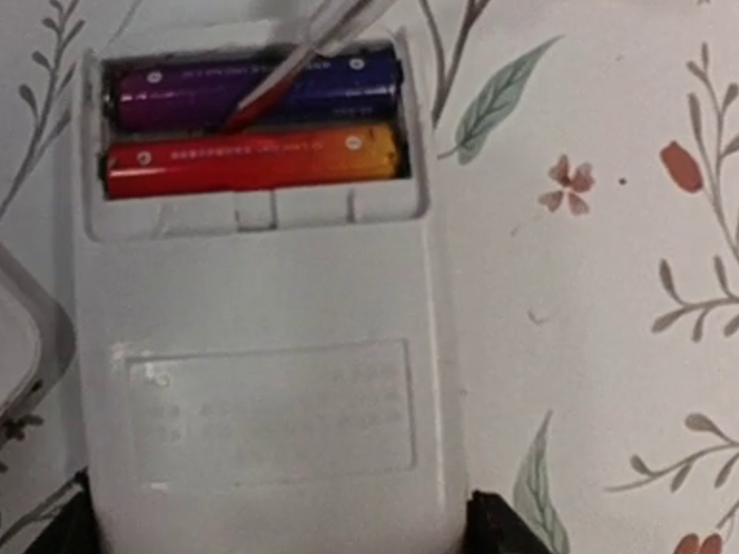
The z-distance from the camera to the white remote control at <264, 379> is 8.4cm.
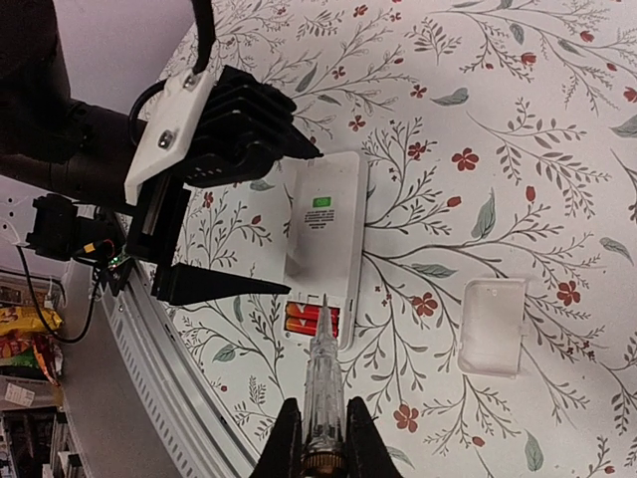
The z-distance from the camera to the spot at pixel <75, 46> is 42.8cm.
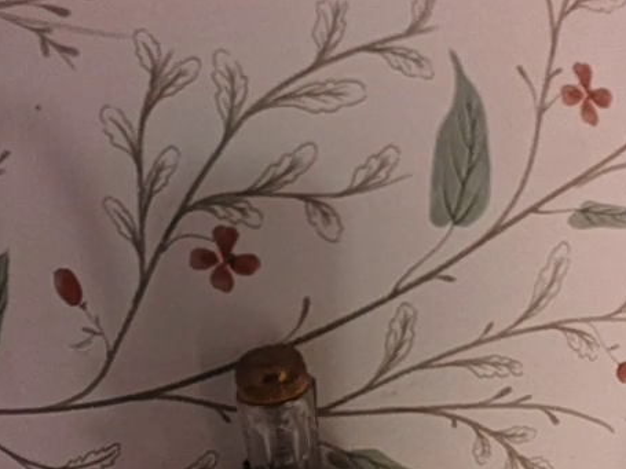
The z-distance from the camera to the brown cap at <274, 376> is 8.6cm.
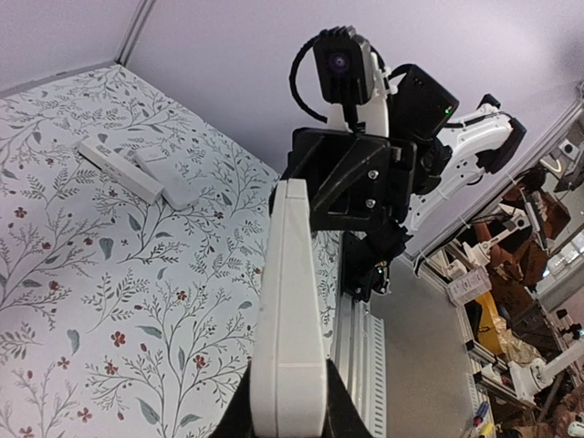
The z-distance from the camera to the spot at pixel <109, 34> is 58.1cm.
